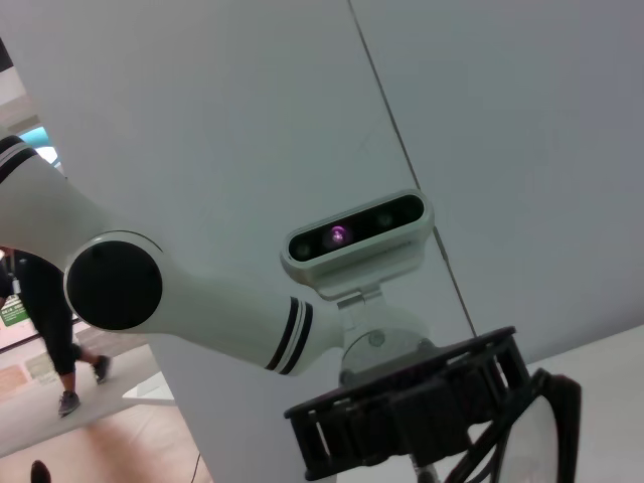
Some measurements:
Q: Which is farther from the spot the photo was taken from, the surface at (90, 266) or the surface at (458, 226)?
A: surface at (458, 226)
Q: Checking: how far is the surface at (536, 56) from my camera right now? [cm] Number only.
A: 68.9
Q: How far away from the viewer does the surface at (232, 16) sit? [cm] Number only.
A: 67.7
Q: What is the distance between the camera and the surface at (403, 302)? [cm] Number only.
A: 74.4
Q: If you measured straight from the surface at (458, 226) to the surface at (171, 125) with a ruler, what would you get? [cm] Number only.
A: 35.6
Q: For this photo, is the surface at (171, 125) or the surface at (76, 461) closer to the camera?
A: surface at (171, 125)
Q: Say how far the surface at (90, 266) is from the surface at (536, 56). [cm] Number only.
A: 52.9
